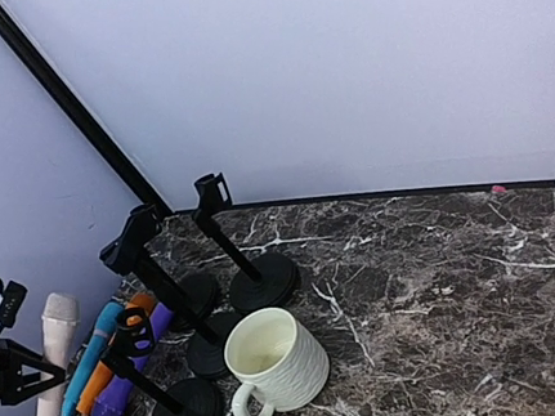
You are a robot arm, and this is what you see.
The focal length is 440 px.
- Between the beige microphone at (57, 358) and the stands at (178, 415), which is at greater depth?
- That would be the stands.
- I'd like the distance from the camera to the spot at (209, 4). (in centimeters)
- Roughly 57.8 centimeters from the viewpoint.
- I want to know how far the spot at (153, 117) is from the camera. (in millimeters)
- It's about 806 millimeters away.
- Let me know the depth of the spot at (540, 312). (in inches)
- Looks like 16.2 inches.
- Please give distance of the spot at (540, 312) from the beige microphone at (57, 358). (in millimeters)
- About 550 millimeters.
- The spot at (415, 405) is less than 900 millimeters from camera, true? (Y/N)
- Y
